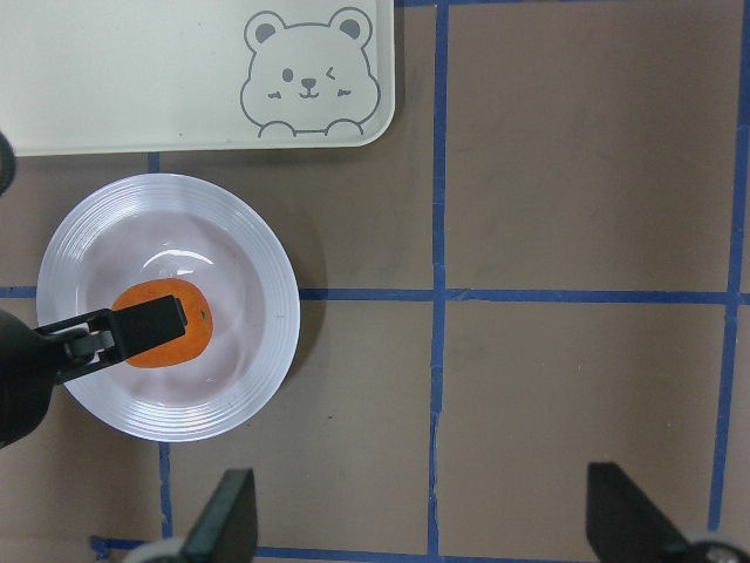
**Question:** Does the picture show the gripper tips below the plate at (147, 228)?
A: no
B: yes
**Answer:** B

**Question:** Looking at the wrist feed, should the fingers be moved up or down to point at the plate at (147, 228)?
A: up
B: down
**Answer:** A

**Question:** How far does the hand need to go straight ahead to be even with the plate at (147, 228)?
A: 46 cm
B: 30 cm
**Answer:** B

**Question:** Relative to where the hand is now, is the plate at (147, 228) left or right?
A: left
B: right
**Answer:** A

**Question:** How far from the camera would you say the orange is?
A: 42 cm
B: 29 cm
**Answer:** A

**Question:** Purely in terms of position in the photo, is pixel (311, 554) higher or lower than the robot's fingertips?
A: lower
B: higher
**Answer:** A

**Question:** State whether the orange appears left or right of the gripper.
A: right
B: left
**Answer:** B

